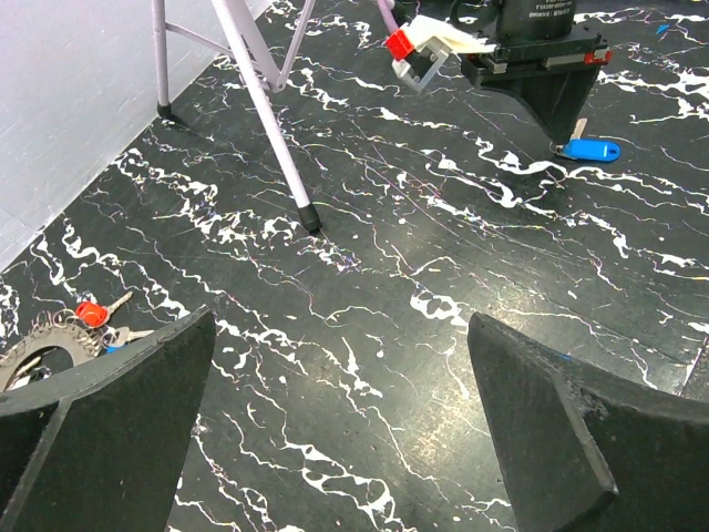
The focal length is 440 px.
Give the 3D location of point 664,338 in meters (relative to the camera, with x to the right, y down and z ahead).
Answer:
(0.234, 0.051, 0.315)

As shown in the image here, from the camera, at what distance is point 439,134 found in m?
0.471

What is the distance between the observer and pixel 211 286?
0.461m

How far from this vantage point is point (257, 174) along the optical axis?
523mm

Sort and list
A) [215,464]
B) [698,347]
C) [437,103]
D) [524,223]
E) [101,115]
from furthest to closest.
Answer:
[101,115]
[437,103]
[524,223]
[215,464]
[698,347]

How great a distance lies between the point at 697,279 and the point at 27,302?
0.698 meters

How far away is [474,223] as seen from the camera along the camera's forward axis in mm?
406

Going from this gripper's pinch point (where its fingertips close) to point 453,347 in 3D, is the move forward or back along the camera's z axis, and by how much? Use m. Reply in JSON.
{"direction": "forward", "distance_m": 0.207}

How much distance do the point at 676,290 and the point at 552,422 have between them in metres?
0.316

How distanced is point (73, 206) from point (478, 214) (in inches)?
21.35

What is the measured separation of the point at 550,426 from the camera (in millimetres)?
92

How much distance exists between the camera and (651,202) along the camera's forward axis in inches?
14.44

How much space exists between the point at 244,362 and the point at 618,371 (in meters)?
0.308

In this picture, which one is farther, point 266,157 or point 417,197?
point 266,157

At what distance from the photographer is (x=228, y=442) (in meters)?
0.372

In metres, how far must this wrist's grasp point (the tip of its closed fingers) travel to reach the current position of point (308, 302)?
0.270

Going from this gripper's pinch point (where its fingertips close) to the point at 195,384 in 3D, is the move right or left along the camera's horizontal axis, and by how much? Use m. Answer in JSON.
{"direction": "left", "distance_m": 0.044}

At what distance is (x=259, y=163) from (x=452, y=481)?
403 millimetres

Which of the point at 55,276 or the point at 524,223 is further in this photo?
the point at 55,276

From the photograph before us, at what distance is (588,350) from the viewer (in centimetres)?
32.6

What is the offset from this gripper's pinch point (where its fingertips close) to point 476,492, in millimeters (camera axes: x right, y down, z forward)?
(94, 138, 153)

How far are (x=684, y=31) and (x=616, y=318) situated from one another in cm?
33.6

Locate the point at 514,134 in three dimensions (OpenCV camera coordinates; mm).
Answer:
(172, -138, 442)

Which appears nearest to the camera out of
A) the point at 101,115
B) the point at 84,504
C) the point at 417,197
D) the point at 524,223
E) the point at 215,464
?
the point at 84,504

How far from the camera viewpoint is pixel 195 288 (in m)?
0.465

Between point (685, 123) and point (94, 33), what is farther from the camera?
point (94, 33)

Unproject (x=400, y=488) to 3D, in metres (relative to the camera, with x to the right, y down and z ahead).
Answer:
(0.040, 0.161, 0.318)
